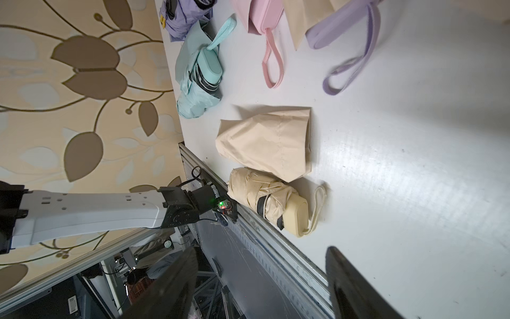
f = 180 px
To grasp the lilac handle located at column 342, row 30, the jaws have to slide right.
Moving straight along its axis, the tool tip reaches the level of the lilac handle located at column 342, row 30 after 9.8 cm.
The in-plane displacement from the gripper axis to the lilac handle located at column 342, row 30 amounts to 6.2 cm to the right and 10.7 cm up.
